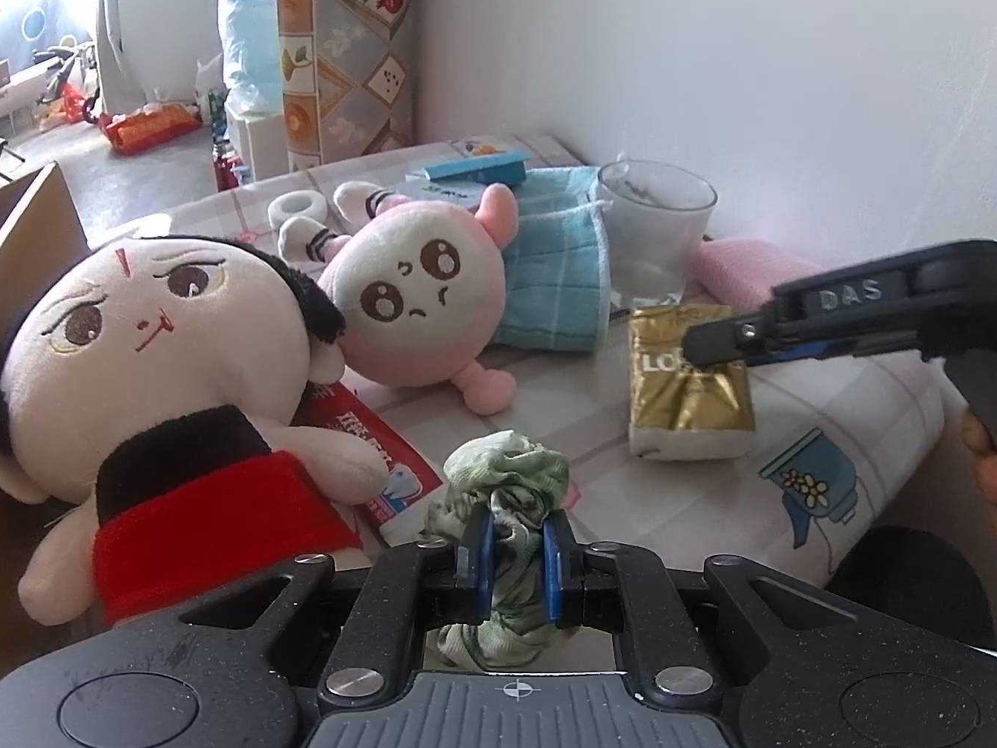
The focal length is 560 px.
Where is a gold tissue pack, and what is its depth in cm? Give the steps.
Position in the image: (690, 385)
Opposite edges: (628, 380), (747, 378)
Apparent size = √((747 - 628)² + (380 - 378)²) = 119 px
True size ≈ 5.1 cm
Depth = focal length · true size / apparent size = 560 · 5.1 / 119 = 24.0 cm
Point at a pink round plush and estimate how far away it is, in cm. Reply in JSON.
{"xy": [417, 287], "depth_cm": 23.4}
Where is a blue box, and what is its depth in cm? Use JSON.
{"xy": [475, 164], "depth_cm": 33.2}
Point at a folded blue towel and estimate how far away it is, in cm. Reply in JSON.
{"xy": [555, 266], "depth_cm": 29.8}
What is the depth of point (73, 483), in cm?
13.7
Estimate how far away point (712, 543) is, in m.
0.206
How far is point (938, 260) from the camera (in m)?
0.124
